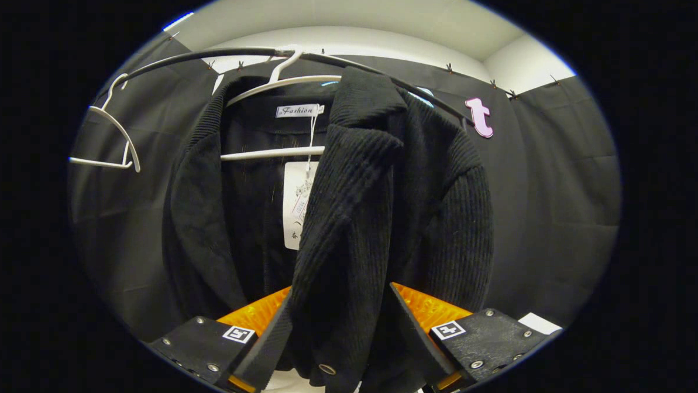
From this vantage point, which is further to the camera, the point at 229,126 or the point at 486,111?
the point at 486,111

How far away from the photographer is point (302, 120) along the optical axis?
0.173 metres

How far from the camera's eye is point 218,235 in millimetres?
151

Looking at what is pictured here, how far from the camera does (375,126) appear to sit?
108 millimetres

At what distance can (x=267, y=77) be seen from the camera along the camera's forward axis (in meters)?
0.180

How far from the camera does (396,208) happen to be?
134 mm

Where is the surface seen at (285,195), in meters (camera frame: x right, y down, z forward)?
(-0.062, -0.001, 0.174)

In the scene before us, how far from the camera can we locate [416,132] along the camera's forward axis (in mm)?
127

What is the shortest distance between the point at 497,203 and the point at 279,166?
105.9 cm

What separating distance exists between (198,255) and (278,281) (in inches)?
3.86

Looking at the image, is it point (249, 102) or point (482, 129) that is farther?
point (482, 129)

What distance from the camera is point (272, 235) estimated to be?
0.598 feet

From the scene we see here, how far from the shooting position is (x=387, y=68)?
0.828 metres

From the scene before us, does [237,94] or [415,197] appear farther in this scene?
[237,94]

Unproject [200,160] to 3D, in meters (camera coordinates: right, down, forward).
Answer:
(-0.152, -0.043, 0.145)

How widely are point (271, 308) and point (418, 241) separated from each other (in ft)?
0.386

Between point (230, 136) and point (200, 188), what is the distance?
0.268ft
